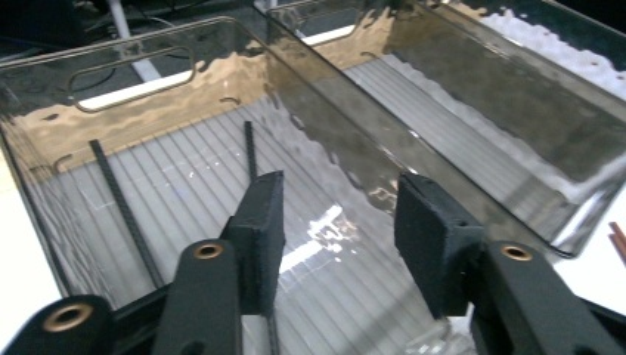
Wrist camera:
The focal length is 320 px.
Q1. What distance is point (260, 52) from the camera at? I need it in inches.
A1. about 9.2 in

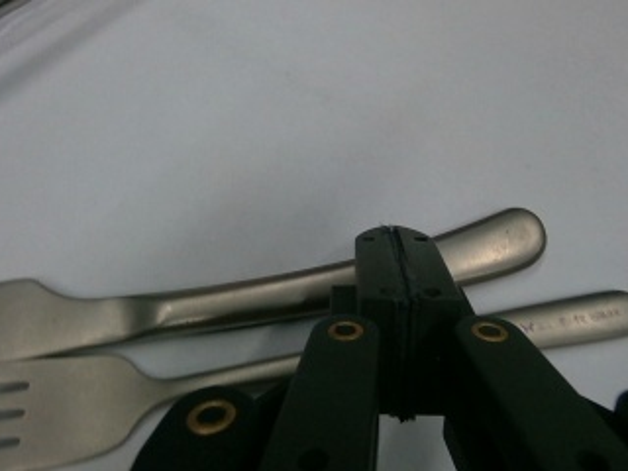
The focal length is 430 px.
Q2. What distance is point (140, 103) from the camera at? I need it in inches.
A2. about 5.8 in

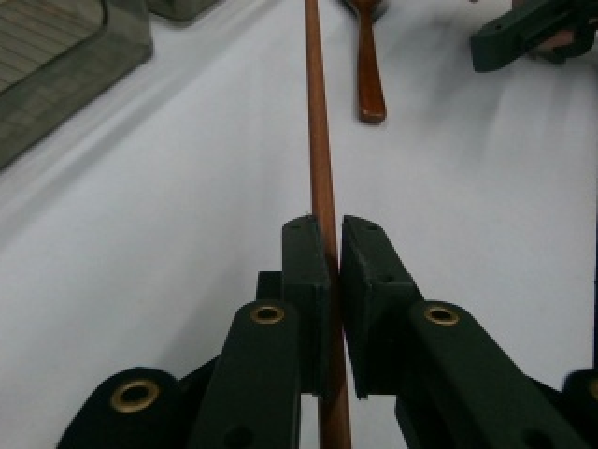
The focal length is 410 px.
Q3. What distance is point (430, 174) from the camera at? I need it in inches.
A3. about 8.4 in

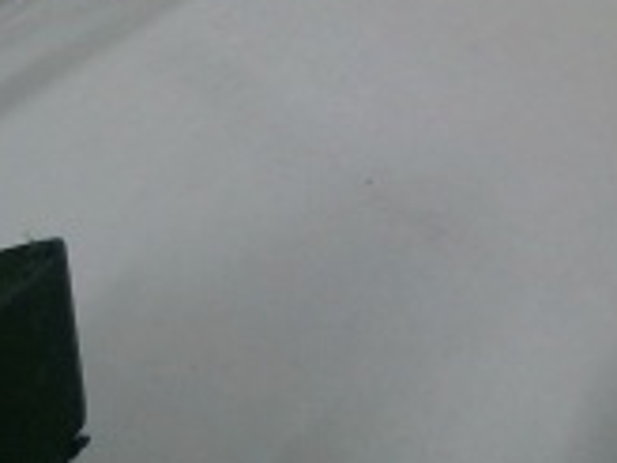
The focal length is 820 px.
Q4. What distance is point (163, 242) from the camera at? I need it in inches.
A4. about 6.2 in

